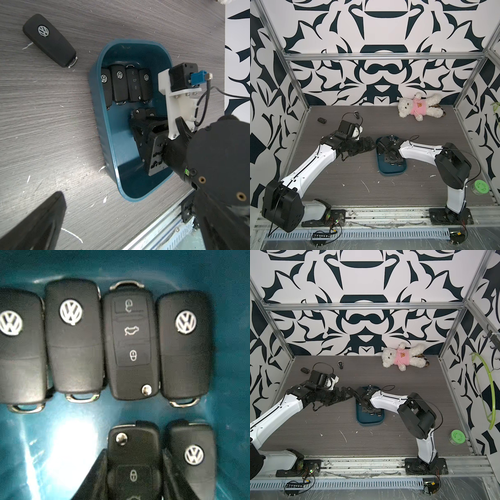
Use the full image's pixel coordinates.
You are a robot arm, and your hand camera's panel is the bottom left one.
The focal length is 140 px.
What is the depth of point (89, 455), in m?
0.10
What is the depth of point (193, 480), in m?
0.09
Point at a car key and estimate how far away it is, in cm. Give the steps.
Location: (133, 445)
Endpoints: (106, 460), (161, 460)
Size in pixels = 161 - 106 = 55 px
Physical size ≈ 3.0 cm
Distance from the camera = focal length · physical size / size in pixels = 140 · 3.0 / 55 = 7.6 cm
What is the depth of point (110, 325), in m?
0.07
